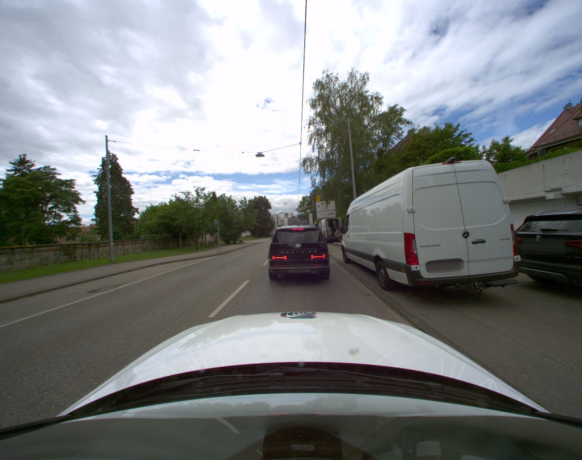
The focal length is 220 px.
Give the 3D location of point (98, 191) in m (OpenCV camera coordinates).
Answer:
(-38.54, -7.56, 44.85)

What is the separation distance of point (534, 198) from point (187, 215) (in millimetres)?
25153

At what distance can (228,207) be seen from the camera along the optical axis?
32.4 metres

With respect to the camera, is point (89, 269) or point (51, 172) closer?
point (89, 269)

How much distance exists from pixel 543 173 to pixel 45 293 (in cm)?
1818

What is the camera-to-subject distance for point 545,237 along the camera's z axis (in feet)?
13.1

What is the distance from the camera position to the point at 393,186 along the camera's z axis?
4.54 metres

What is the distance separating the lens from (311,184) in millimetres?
23684

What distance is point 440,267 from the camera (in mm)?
3846

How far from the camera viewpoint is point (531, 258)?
4283 millimetres

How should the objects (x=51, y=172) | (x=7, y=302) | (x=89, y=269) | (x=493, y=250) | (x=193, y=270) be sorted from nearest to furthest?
(x=493, y=250) < (x=7, y=302) < (x=193, y=270) < (x=89, y=269) < (x=51, y=172)

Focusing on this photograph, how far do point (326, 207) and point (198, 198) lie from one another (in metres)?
13.2

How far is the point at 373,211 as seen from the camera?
562 centimetres

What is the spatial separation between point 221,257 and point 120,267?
220 inches

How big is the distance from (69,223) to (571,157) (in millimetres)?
62852

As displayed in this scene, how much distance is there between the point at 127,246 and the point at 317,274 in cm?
2140

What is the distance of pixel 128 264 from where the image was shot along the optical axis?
44.2 ft

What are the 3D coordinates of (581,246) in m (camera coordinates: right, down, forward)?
(4.85, 0.26, 3.54)

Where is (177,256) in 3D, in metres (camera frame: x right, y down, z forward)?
(-9.02, 2.07, 17.73)

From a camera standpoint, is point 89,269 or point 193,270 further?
point 89,269

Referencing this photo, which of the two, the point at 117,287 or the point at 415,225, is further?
the point at 117,287

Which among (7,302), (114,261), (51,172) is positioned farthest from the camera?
(51,172)

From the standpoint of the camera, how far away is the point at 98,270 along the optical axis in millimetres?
11664
